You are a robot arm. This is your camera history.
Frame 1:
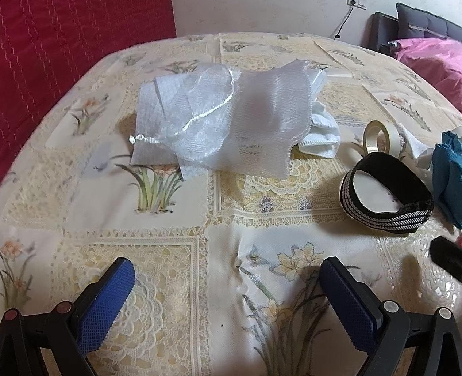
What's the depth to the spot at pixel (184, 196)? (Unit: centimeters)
14.2
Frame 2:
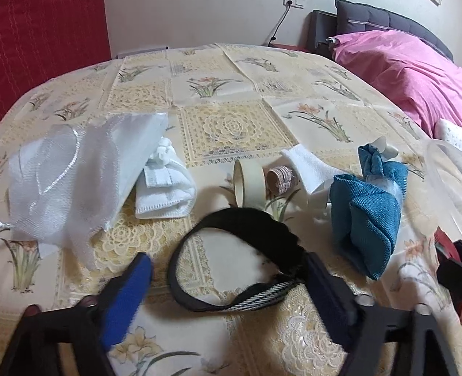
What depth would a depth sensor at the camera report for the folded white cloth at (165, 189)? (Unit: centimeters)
13.7
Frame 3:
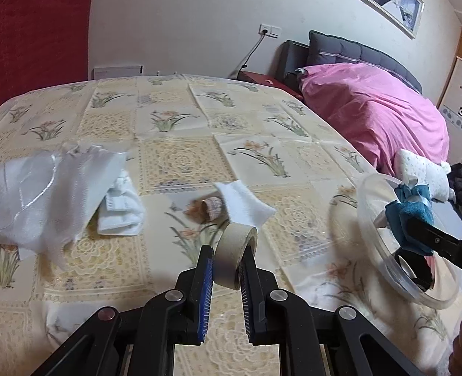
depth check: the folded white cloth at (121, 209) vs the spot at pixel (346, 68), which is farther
spot at pixel (346, 68)
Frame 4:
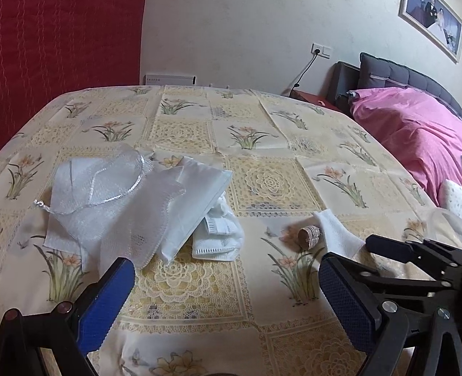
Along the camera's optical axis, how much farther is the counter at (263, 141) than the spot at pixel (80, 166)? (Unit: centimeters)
16.0
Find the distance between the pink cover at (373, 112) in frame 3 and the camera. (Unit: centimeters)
91.4
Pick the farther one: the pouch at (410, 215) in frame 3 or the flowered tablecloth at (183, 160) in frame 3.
flowered tablecloth
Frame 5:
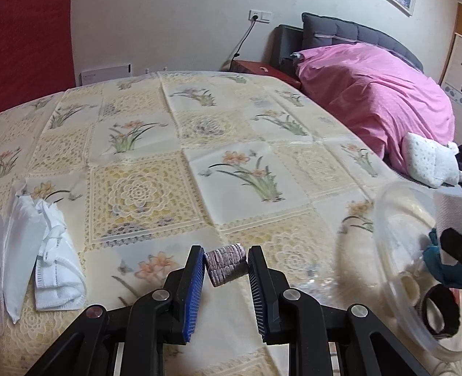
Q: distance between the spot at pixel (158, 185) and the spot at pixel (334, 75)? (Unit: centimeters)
120.8
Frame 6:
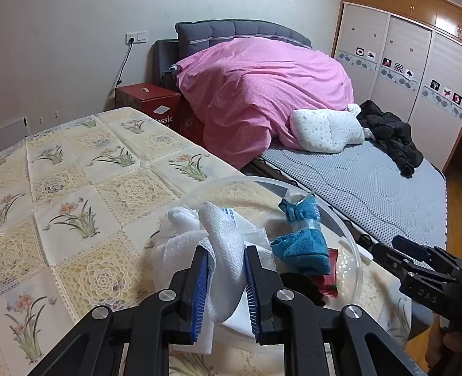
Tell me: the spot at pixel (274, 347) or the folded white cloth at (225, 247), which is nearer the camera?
folded white cloth at (225, 247)
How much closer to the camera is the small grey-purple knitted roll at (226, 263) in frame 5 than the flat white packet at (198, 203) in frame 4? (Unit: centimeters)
4.0
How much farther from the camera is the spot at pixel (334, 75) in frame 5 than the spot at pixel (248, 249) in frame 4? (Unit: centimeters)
84.6
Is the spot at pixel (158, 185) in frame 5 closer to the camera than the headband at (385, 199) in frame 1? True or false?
False.
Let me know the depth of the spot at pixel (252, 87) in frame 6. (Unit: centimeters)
98.9
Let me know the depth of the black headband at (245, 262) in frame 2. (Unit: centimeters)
12.9
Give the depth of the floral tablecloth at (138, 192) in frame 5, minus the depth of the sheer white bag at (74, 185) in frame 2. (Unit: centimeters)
6.4
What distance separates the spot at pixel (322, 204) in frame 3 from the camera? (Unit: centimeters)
25.9
